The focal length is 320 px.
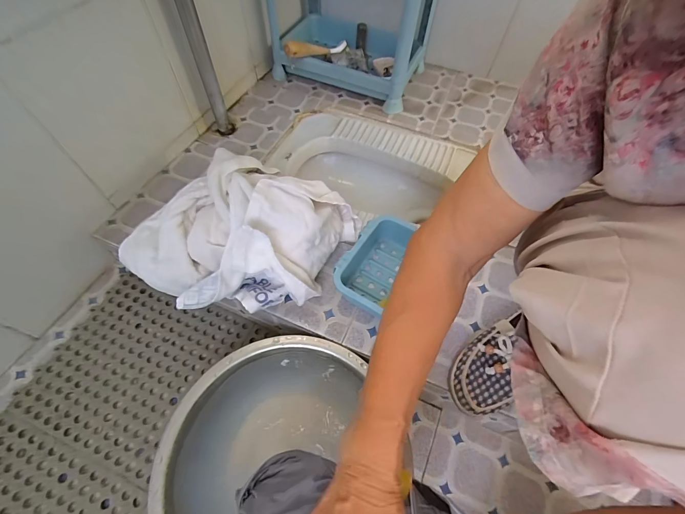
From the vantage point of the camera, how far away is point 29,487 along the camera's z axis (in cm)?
47.4

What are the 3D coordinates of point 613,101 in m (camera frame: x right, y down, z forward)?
(0.136, -0.078, 0.162)

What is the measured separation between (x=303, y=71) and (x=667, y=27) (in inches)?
34.30

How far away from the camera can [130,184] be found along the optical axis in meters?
0.697

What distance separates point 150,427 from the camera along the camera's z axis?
1.704 feet

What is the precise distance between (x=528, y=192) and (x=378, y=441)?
9.20 inches

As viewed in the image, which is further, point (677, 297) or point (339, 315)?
point (339, 315)

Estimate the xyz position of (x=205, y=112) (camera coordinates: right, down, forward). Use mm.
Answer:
(-318, -334, 746)

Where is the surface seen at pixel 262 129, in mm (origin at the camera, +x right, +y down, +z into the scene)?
(-195, -311, 782)

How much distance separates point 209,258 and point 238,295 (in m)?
0.073

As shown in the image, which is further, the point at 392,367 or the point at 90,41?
the point at 90,41

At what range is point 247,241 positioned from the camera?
1.500 feet

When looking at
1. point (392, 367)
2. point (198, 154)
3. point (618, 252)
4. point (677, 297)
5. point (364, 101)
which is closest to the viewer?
point (677, 297)

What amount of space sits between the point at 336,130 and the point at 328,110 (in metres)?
0.091

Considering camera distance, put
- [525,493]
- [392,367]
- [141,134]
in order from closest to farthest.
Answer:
[392,367], [525,493], [141,134]

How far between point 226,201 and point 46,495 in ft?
1.652

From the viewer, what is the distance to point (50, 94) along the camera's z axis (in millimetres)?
478

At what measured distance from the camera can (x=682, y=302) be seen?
0.421 ft

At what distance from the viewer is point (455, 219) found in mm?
292

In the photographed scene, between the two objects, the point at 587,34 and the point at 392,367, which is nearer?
the point at 587,34

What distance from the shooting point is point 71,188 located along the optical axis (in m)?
0.578

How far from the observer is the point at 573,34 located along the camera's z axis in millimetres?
185

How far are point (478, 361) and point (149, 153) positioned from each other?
74.2 cm
